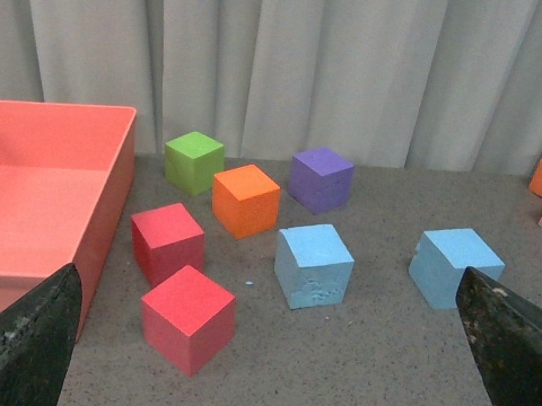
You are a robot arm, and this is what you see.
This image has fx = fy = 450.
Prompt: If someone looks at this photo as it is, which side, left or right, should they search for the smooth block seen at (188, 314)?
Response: Left

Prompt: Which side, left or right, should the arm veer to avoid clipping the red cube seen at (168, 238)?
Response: Right

